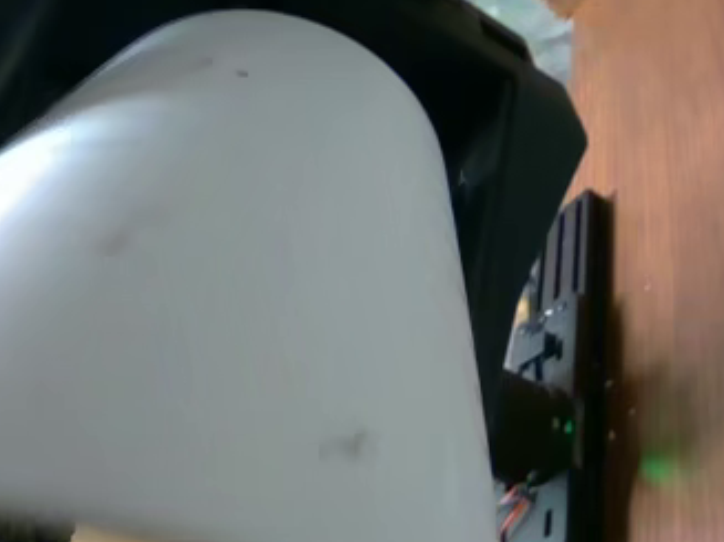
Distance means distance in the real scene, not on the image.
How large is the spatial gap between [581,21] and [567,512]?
1.873 ft

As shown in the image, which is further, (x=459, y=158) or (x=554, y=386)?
(x=554, y=386)

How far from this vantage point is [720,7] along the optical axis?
513mm

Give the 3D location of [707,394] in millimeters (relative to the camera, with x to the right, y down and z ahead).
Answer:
(178, 64, 361)

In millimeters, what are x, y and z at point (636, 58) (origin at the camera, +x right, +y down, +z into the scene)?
(241, -186, 603)

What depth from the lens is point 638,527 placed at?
0.364m

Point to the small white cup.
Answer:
(160, 295)

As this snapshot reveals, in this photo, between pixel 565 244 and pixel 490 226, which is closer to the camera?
pixel 490 226

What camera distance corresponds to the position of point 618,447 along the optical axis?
0.403 m

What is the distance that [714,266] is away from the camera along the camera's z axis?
0.397m

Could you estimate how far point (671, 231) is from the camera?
44.8 cm

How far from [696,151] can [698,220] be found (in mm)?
61

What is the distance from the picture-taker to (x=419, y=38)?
123 millimetres

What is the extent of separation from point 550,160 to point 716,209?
13.49 inches

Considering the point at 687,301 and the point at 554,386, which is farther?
the point at 554,386

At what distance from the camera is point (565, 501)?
384 millimetres

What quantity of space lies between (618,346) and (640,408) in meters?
0.054

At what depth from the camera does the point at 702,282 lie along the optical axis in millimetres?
401
